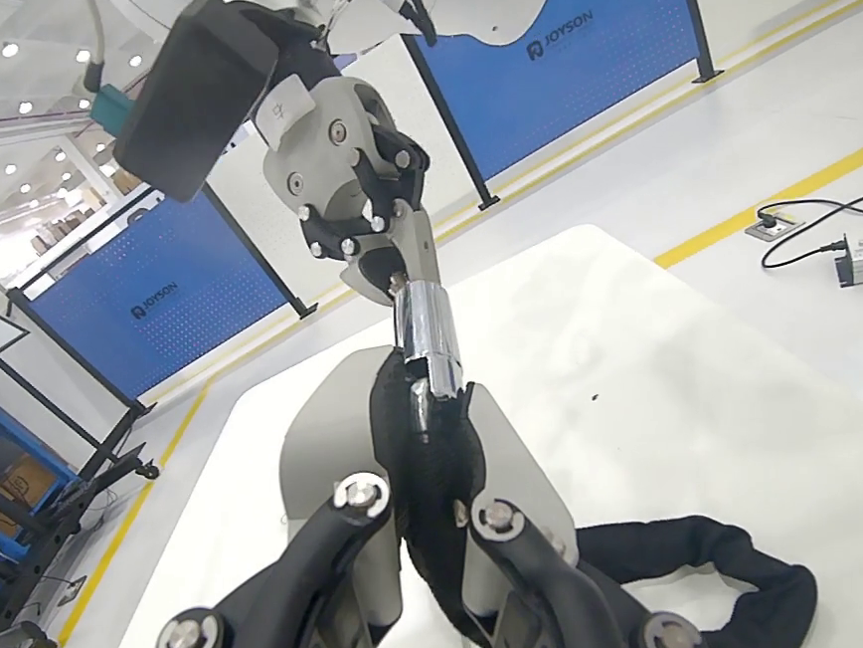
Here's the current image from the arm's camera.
Quick check: width of the shiny metal cylinder? Tell me briefly.
The physical width of the shiny metal cylinder comes out to 1.6 centimeters.
